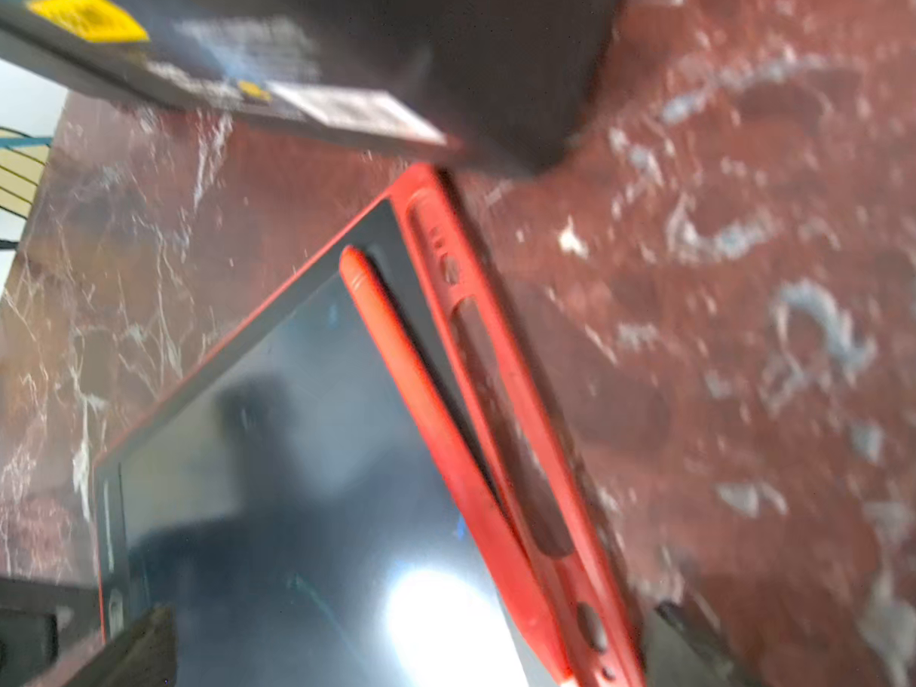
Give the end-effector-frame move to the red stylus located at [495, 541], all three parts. 0.8 inches right, 0.0 inches up and 0.8 inches forward to reach the red stylus located at [495, 541].
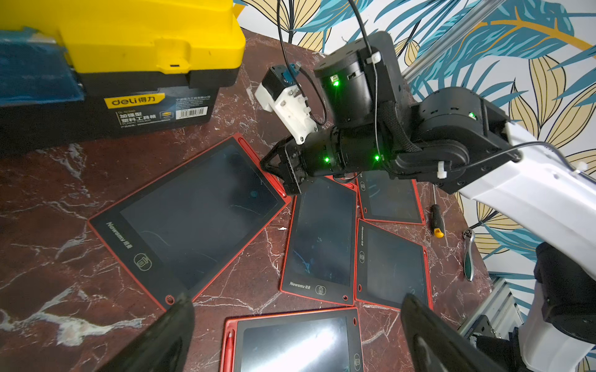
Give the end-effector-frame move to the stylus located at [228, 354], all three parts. 3.3 inches left, 7.8 inches down and 3.0 inches forward to reach the stylus located at [228, 354].
